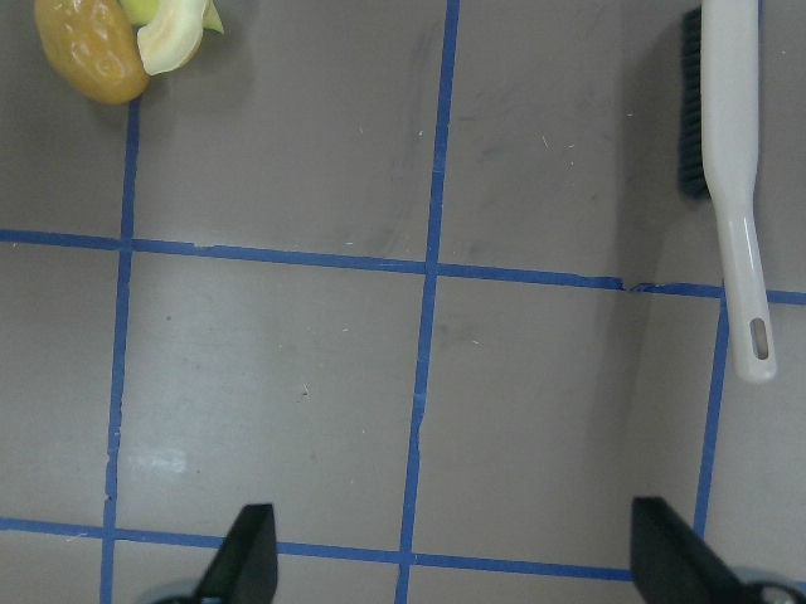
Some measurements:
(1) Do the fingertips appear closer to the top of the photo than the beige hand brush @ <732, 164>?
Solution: no
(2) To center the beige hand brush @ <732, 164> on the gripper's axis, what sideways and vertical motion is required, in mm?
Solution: right by 217, up by 132
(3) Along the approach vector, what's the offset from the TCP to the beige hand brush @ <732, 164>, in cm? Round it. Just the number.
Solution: 26
